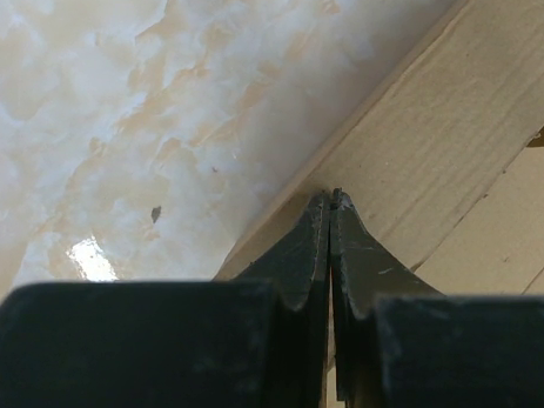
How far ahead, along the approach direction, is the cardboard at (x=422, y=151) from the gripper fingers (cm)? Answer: 1.7 cm
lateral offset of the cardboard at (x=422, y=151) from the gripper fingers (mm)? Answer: right by 31 mm
